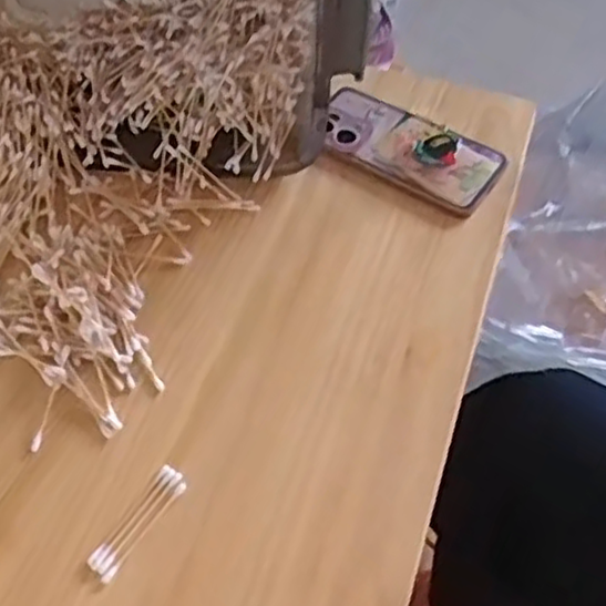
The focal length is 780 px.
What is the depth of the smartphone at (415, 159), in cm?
65.6
